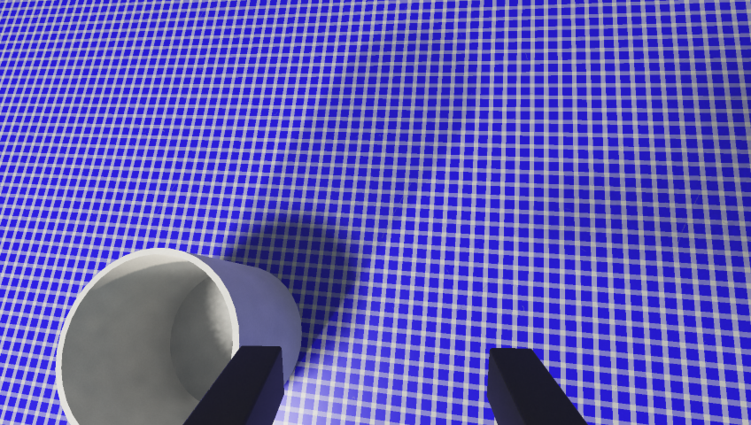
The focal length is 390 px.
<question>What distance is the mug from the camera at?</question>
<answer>The camera is separated from the mug by 25 centimetres.</answer>
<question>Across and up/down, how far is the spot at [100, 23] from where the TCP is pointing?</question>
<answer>Depth aside, aligning with the spot at [100, 23] needs a move of 24 centimetres left and 14 centimetres up.</answer>
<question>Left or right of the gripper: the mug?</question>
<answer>With respect to the fingers, the mug is located on the left.</answer>
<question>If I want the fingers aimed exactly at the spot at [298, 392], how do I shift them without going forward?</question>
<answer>The sideways and vertical offset from the gripper's axis to the spot at [298, 392] is 5 centimetres left and 11 centimetres down.</answer>
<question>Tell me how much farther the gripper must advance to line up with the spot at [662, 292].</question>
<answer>Along the gripper's pointing direction, the spot at [662, 292] lies ahead of the fingertips by 14 centimetres.</answer>
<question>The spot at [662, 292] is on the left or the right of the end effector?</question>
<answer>With respect to the fingers, the spot at [662, 292] is located on the right.</answer>
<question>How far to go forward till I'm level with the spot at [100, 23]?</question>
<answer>The spot at [100, 23] lies ahead of the gripper tips, along the gripper axis, by 28 centimetres.</answer>
